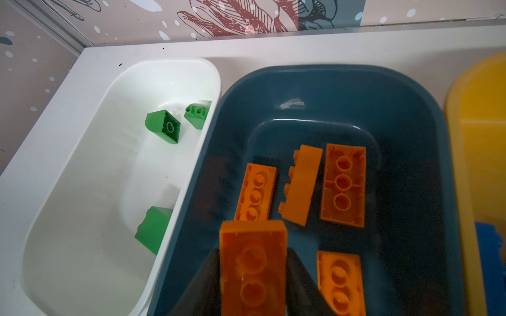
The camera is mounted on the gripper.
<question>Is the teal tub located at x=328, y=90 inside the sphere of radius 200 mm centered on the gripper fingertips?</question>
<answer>Yes</answer>
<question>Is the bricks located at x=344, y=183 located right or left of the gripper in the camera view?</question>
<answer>Right</answer>
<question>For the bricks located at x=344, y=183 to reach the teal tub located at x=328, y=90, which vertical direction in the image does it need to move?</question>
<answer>Up</answer>
